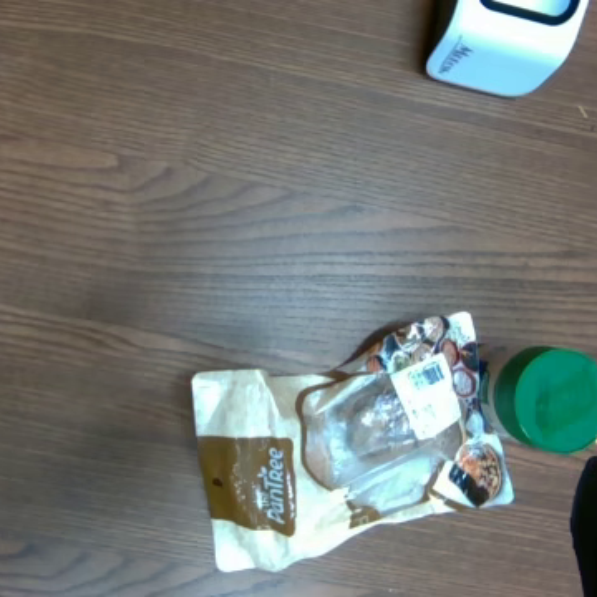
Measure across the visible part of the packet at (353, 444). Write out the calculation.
Real size ≈ 19.9 cm
Endpoints: (204, 480), (479, 414)
Size in pixels = √((479 - 204)² + (480 - 414)²) = 283 px
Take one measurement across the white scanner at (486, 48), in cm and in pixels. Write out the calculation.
Real size ≈ 9.2 cm
Endpoints: (435, 48), (571, 48)
Size in pixels = 571 - 435 = 136 px
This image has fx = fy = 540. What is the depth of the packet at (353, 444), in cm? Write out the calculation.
Distance from the camera = focal length × real size / size in pixels = 540 × 19.9 / 283 = 38.0 cm
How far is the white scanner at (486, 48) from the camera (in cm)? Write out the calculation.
Distance from the camera = focal length × real size / size in pixels = 540 × 9.2 / 136 = 36.5 cm
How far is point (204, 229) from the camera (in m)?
0.401
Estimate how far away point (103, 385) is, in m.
0.389
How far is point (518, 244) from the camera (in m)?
0.425
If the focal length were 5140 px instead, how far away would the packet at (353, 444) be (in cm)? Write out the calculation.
Distance from the camera = focal length × real size / size in pixels = 5140 × 19.9 / 283 = 361.4 cm
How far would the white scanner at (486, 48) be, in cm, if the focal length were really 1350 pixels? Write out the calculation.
Distance from the camera = focal length × real size / size in pixels = 1350 × 9.2 / 136 = 91.3 cm
